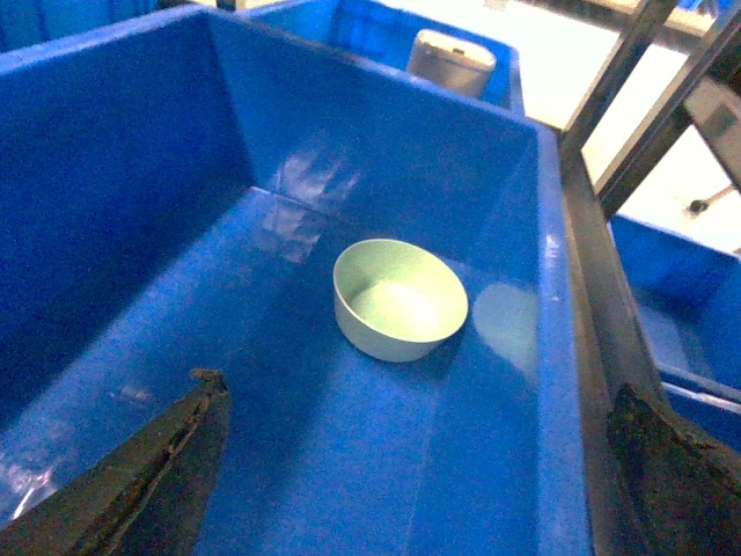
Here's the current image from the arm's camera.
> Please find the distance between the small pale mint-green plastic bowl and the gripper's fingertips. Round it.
0.35 metres.
